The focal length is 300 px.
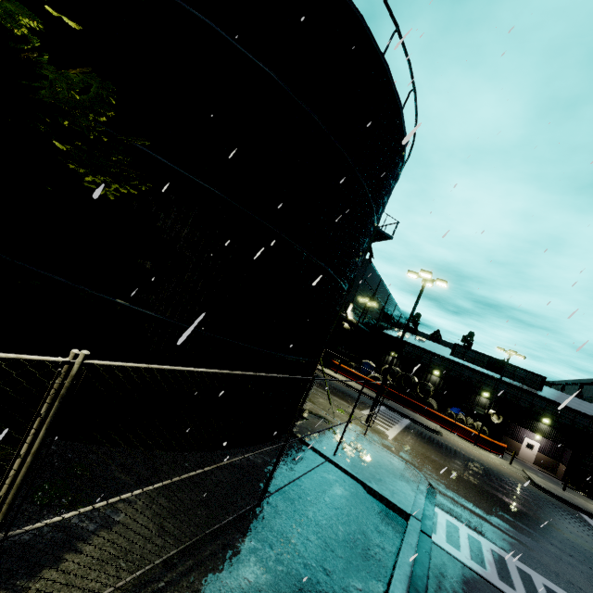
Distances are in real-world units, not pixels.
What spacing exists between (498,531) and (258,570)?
11.6 m

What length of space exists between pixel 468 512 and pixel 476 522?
21.6 inches

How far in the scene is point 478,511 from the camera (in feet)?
41.5

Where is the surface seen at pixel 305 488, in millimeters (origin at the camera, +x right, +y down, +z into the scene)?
(243, 5314, 8195)

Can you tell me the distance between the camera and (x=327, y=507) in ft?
25.6

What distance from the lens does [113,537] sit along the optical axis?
14.8 feet

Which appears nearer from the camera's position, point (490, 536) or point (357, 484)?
point (357, 484)

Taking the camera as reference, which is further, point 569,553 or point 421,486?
point 569,553

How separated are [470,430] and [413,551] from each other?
27.7 m

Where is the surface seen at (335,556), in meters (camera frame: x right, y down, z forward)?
(0.86, 5.65, 6.44)

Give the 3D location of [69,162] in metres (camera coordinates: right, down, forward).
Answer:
(-3.07, -1.81, 4.02)

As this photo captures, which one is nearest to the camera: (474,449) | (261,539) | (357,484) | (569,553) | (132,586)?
(132,586)

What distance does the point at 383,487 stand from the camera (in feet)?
33.2

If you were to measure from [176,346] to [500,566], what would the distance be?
11614mm

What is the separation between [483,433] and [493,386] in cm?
674

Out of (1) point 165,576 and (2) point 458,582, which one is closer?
(1) point 165,576

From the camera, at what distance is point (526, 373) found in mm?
38500

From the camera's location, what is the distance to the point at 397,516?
962cm

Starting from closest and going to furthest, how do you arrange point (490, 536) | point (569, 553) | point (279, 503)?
point (279, 503), point (490, 536), point (569, 553)

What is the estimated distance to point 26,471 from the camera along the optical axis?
2.44 meters

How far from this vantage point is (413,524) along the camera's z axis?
8.52 metres

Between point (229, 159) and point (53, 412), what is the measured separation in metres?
6.00

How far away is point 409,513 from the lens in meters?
9.12
